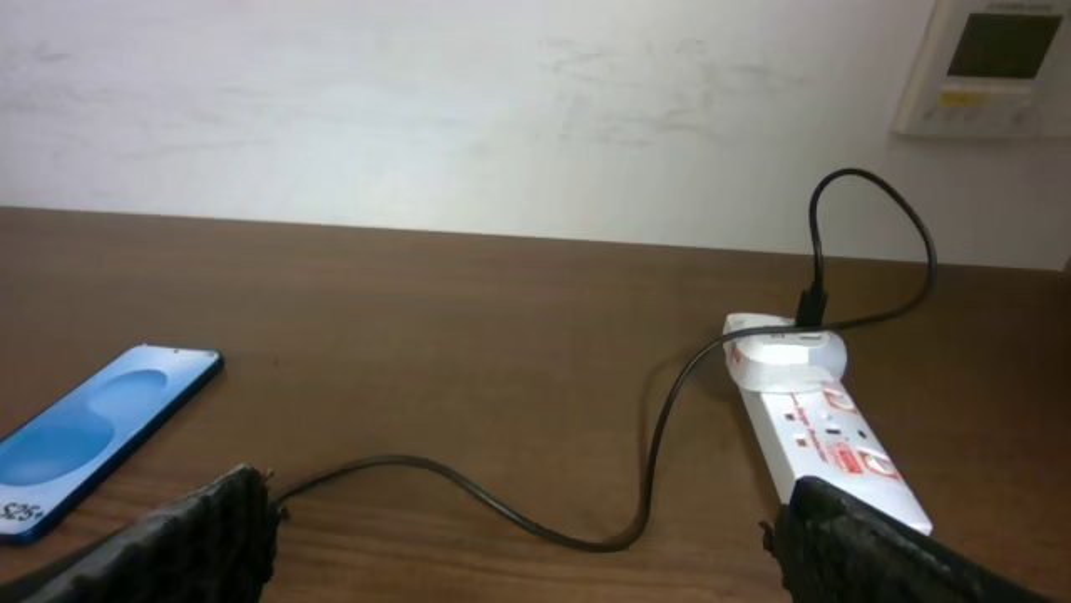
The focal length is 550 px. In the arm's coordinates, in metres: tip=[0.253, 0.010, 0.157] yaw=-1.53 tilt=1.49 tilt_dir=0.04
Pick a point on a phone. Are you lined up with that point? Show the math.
Phone: at (79, 438)
Where the gripper would land if lowered vertically: below the picture
Gap right in the picture: about -0.264 m
Gap up in the picture: about 0.169 m
Picture right, in the arm's axes = (cos(yaw), sin(yaw)) = (cos(-1.53), sin(-1.53)) = (0.041, -0.999)
Picture up, in the arm's axes = (-sin(yaw), cos(yaw)) = (0.999, 0.041)
Move = gap right * picture right + gap up * picture up = -0.264 * (0.041, -0.999) + 0.169 * (0.999, 0.041) = (0.158, 0.271) m
Goal = tip + move = (0.253, 0.010) + (0.158, 0.271) = (0.411, 0.281) m
Length of the move = sqrt(0.158^2 + 0.271^2) = 0.314 m
Lined up (within 0.02 m)? 0.314 >= 0.02, so no
